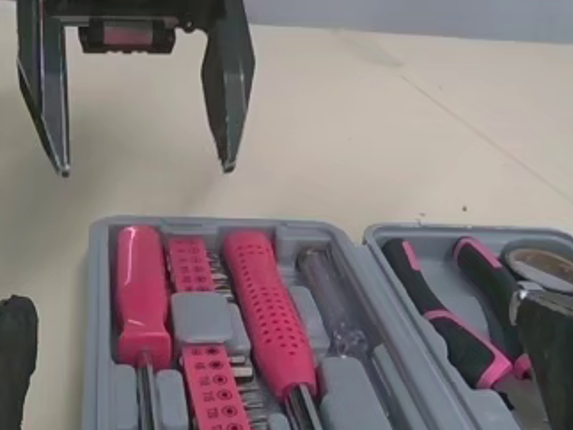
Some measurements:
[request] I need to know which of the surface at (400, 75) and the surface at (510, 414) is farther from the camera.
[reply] The surface at (400, 75).
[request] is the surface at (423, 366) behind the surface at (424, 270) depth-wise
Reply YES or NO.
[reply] NO.
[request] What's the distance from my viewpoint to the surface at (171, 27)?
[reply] 0.283 metres.
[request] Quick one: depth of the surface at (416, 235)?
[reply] 0.353 metres.
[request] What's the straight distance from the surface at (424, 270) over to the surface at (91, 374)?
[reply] 0.174 metres.
